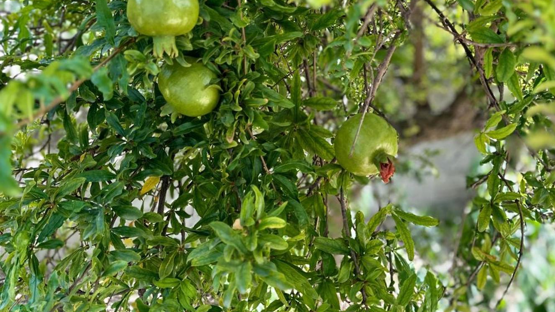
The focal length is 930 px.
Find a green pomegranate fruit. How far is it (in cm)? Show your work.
Location: (162, 7)
Opposite edges: (126, 6), (197, 8)
Size in the image = sqrt((197 - 126)^2 + (8 - 6)^2) = 71 px
Real size ≈ 6.8 cm
Depth = focal length * real size / size in the image = 930 * 6.8 / 71 = 89.1 cm
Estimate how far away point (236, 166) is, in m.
1.000
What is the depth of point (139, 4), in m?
0.895
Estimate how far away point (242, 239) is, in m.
0.870
